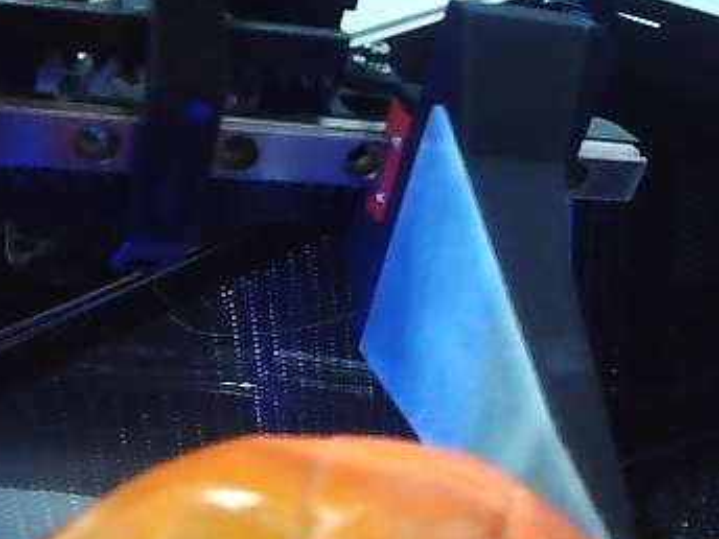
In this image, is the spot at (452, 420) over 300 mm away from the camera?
no

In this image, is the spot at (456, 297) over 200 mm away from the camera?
no

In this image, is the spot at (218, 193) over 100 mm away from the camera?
yes

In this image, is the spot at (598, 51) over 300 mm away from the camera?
no

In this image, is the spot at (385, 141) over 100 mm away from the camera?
yes

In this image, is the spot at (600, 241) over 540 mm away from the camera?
no

